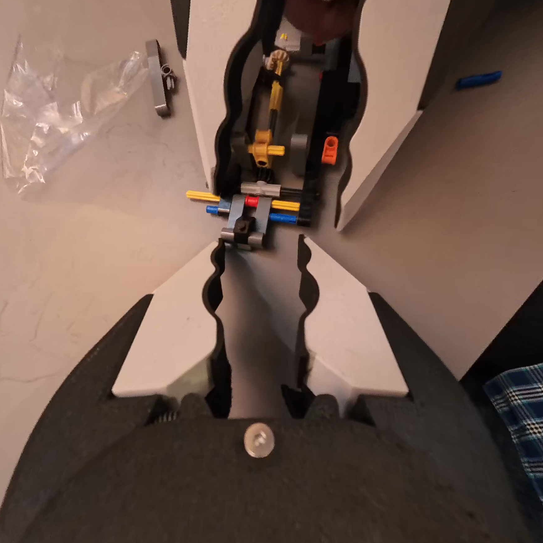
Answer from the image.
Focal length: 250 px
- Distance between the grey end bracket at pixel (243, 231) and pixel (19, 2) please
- Straight line: 10.1 in.
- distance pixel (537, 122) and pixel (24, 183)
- That's roughly 13.0 in.
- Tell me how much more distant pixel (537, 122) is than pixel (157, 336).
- by 3.2 in
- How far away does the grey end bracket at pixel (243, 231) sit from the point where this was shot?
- About 5.5 in.
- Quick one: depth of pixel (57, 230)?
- I'd estimate 6.3 in.
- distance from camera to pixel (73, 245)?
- Its depth is about 6.2 in.
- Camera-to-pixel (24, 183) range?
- 6.4 in.
